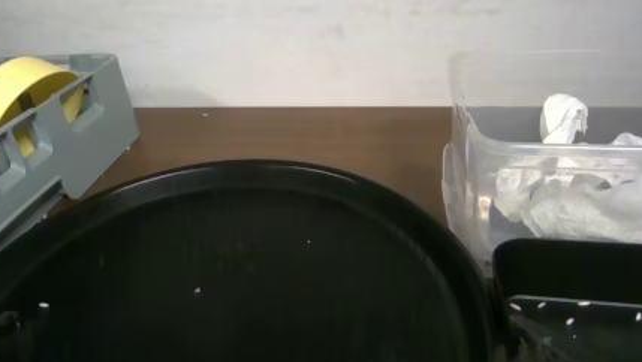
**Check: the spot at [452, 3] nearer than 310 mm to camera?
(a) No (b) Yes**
a

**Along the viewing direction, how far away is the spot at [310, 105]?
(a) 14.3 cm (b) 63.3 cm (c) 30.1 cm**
b

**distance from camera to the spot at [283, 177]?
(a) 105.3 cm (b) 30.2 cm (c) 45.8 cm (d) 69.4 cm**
c

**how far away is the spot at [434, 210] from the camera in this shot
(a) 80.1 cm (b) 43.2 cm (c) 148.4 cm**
b

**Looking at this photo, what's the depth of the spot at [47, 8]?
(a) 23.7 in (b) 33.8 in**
a

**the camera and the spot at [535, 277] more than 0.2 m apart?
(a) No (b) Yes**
b

